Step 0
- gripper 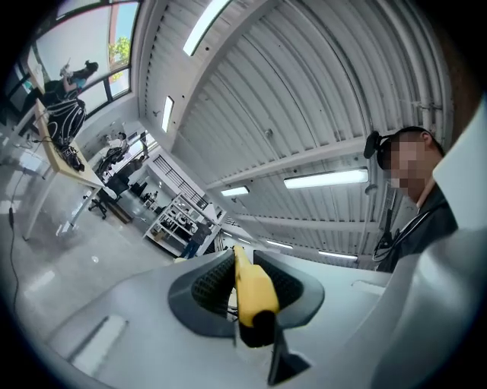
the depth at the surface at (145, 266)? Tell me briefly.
I'd estimate 5.3 feet.
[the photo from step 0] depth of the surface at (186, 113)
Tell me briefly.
Estimated at 6.7 feet.
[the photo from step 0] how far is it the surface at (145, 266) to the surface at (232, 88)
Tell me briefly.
It's about 11.5 feet.
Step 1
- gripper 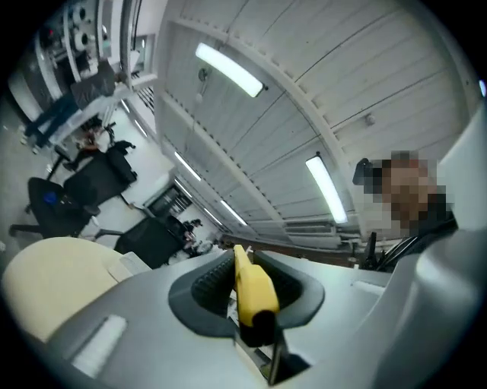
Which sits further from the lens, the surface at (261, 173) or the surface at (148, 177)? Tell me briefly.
Probably the surface at (148, 177).
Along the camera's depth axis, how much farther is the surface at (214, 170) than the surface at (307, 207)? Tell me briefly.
Close to 3.9 feet.
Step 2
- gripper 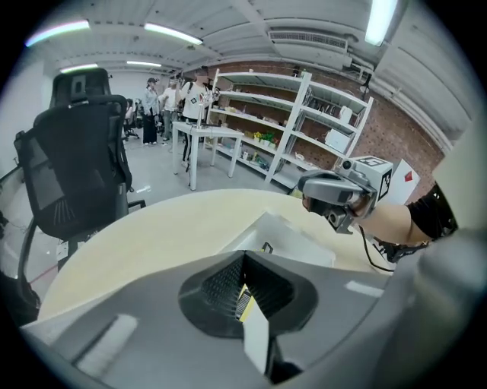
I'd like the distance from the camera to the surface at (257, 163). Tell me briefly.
It's 7.8 feet away.
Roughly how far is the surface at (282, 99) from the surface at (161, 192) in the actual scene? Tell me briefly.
~9.1 feet
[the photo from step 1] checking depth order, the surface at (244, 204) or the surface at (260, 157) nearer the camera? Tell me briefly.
The surface at (260, 157), it seems.
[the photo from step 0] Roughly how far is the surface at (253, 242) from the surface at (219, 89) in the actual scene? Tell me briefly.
Roughly 20.6 feet.
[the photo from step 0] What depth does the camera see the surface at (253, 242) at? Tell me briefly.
I'd estimate 19.4 feet.
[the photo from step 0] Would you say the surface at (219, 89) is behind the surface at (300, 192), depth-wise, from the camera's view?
No
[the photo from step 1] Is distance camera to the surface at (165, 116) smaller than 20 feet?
Yes
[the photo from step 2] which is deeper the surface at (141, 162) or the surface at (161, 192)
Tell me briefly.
The surface at (141, 162) is the more distant one.
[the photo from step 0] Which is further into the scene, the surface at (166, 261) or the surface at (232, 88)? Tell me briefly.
It would be the surface at (166, 261).
